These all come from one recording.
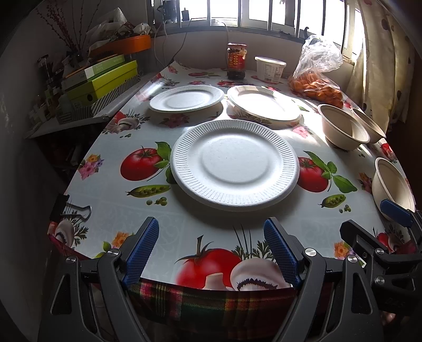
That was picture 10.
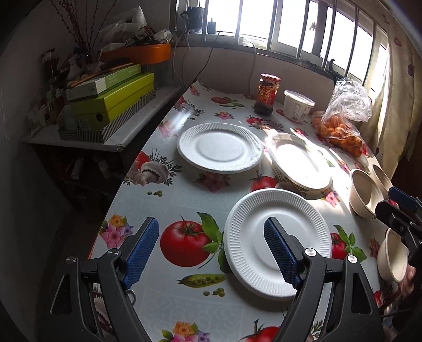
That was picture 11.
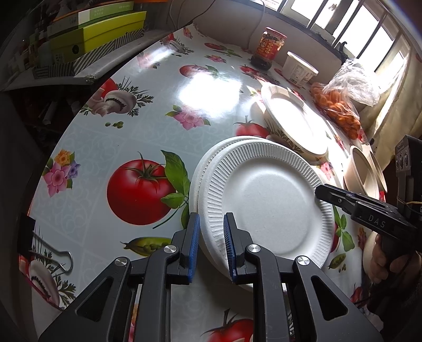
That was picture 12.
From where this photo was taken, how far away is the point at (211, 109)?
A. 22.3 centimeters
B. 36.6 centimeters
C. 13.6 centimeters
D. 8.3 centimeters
A.
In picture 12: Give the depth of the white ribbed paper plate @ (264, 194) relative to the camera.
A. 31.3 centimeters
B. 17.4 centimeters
B.
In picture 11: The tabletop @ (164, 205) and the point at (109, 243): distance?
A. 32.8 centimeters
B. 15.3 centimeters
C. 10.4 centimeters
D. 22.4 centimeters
C.
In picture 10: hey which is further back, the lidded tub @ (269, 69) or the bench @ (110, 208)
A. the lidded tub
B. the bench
A.
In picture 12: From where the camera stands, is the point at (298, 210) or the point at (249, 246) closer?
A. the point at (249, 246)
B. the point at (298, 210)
A.
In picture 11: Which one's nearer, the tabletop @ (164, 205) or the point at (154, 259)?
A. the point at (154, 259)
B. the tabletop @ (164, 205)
A.
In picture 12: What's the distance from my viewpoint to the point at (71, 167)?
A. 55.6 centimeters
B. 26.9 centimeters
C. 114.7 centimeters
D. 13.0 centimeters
D.
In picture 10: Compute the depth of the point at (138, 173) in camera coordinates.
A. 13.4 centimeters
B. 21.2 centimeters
B.
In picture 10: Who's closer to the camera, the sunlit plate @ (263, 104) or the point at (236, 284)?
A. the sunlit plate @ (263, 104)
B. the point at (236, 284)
B.
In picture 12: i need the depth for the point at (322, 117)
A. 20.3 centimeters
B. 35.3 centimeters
B.
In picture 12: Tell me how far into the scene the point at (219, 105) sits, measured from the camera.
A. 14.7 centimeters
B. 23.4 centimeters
B.
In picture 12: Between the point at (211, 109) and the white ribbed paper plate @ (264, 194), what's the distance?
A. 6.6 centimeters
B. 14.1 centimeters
B.
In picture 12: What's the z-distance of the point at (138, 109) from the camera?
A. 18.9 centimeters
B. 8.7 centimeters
A.
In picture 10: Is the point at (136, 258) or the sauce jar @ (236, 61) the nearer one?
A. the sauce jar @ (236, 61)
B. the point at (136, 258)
B.
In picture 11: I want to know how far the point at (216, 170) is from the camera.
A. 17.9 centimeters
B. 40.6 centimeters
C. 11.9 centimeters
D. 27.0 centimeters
D.
